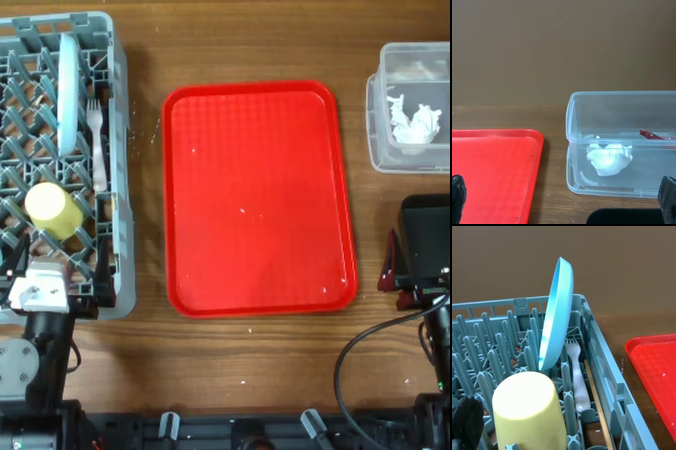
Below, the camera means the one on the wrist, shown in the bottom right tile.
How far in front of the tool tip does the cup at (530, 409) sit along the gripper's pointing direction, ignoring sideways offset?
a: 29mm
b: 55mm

b: 55mm

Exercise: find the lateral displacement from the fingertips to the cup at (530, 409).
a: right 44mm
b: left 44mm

b: left 44mm

